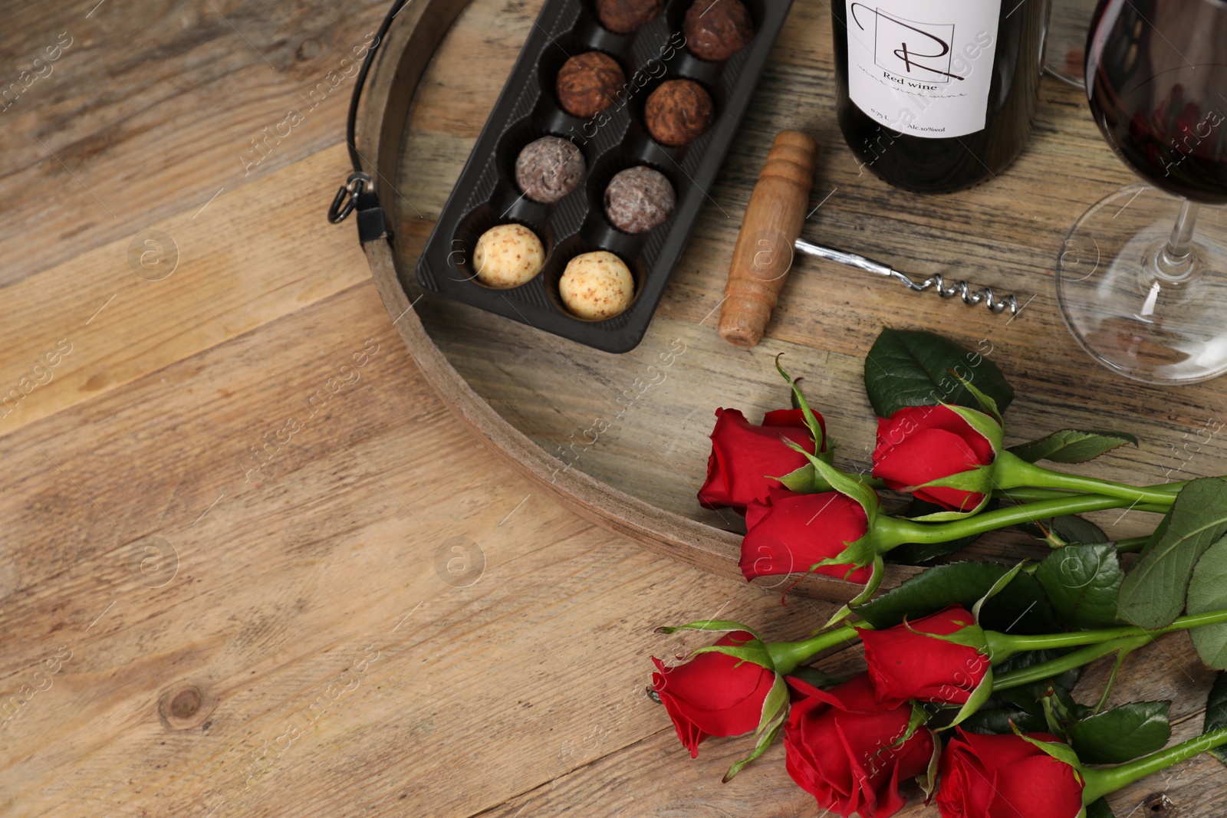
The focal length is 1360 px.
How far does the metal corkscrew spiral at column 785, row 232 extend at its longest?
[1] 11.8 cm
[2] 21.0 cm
[1] 11.8 cm
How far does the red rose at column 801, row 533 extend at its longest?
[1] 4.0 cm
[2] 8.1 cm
[1] 4.0 cm
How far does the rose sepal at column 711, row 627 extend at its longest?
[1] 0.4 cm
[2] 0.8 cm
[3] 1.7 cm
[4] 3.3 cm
[4] 3.3 cm
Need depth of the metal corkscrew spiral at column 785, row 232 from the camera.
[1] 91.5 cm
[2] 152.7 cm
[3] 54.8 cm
[3] 54.8 cm
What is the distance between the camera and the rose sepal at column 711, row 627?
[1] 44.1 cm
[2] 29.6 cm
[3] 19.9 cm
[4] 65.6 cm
[1] 44.1 cm
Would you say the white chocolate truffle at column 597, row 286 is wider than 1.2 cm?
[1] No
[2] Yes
[2] Yes
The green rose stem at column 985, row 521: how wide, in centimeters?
0.6 cm
